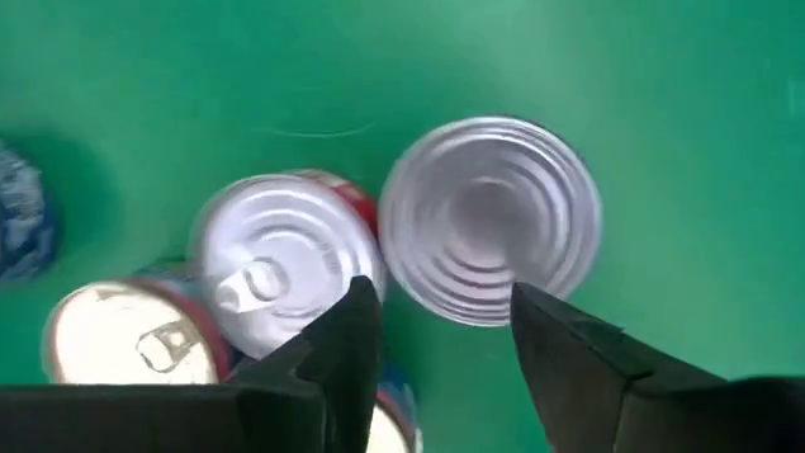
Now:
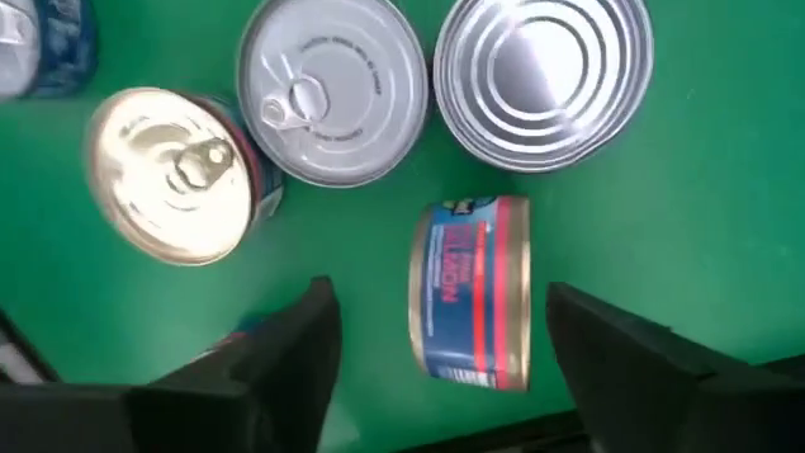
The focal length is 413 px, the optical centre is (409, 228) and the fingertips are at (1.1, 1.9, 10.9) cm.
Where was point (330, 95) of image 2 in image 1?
[288, 275]
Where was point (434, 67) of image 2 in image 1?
[385, 246]
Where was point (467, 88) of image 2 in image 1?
[423, 261]
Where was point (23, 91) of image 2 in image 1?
out of view
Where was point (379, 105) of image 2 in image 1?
[337, 283]
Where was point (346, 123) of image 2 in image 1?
[306, 302]
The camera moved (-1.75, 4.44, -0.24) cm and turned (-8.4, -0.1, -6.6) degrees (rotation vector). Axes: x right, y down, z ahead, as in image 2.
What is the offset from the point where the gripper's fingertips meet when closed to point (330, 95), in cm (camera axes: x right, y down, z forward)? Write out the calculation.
Match in image 1: (288, 275)
Lens distortion: small
With the camera's turn undone = (288, 275) rotated by (8.4, 0.1, 6.6) degrees = (288, 200)
Parallax in y = 200 - 95 = 105 px
Pixels from centre = 200 - 228 = -28 px
Depth = (focal length · move down - pixels from centre · move ahead) / parallax = (413 · 4.44 - (-28) · (-0.24)) / 105 = (1833.72 - 6.72) / 105 = 1827 / 105 = 17.4 cm
Right of the camera = (x - centre x) · depth / focal length = (330 - 409) · 17.4 / 413 = -3.3 cm
Down from the camera = (y - centre y) · depth / focal length = (95 - 228) · 17.4 / 413 = -5.6 cm
Offset = (right, down, depth) - fingertips = (-3.3, -5.6, 17.4) - (1.1, 1.9, 10.9) = (-4.4, -7.5, 6.5) cm
Would closing now pinch that exact spot? no
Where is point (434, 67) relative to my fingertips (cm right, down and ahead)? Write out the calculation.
Match in image 1: (385, 246)
Lens distortion: small
With the camera's turn undone = (385, 246) rotated by (8.4, 0.1, 6.6) degrees = (387, 183)
Parallax in y = 183 - 67 = 116 px
Pixels from centre = 183 - 228 = -45 px
Depth = (focal length · move down - pixels from centre · move ahead) / parallax = (413 · 4.44 - (-45) · (-0.24)) / 116 = (1833.72 - 10.8) / 116 = 1822.92 / 116 = 15.7 cm
Right of the camera = (x - centre x) · depth / focal length = (434 - 409) · 15.7 / 413 = 1.0 cm
Down from the camera = (y - centre y) · depth / focal length = (67 - 228) · 15.7 / 413 = -6.1 cm
Offset = (right, down, depth) - fingertips = (1.0, -6.1, 15.7) - (1.1, 1.9, 10.9) = (-0.1, -8.0, 4.8) cm
Would closing now pinch that exact spot? no
